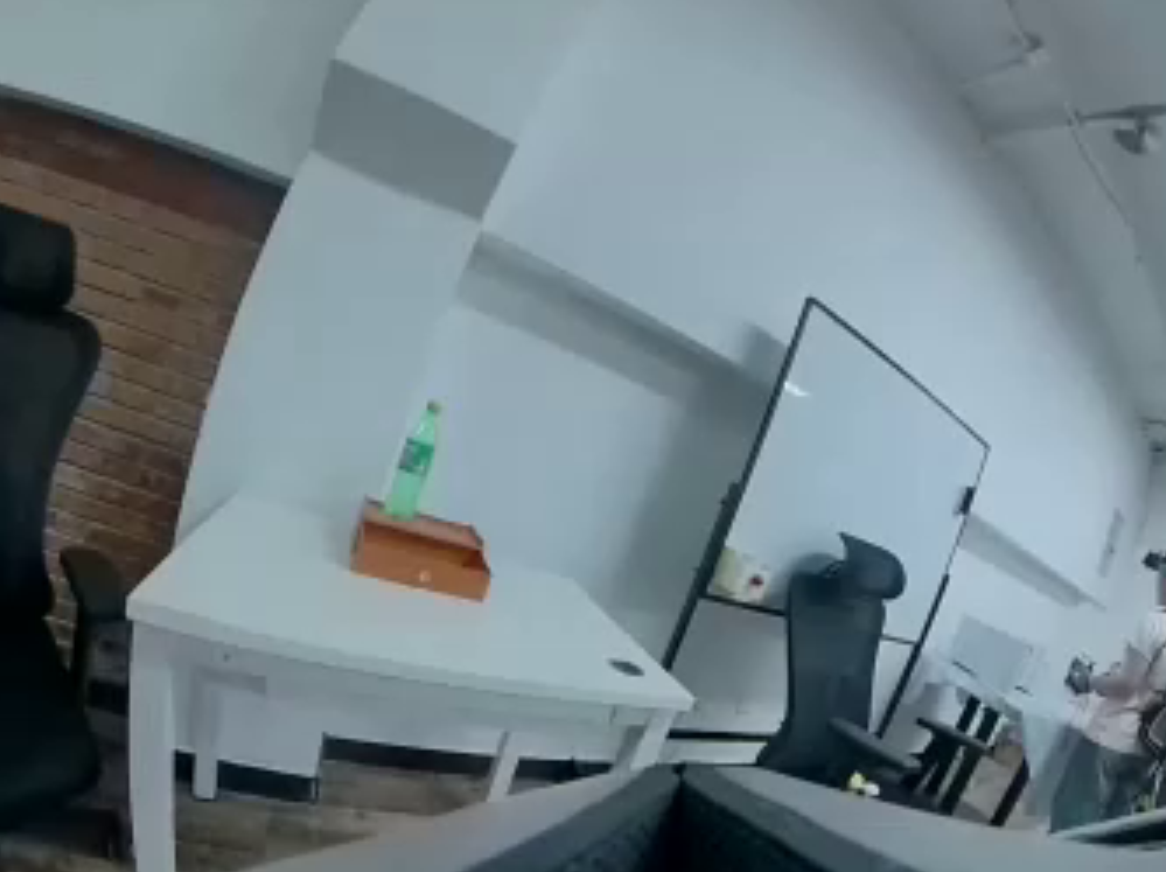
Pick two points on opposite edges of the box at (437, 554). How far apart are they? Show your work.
Physical size ≈ 25.2 cm
Opposite edges: (359, 535), (488, 567)
Size in pixels = sqrt((488 - 359)^2 + (567 - 535)^2) = 133 px
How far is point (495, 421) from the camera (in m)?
1.34
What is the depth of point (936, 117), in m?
1.69
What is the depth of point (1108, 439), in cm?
315.4
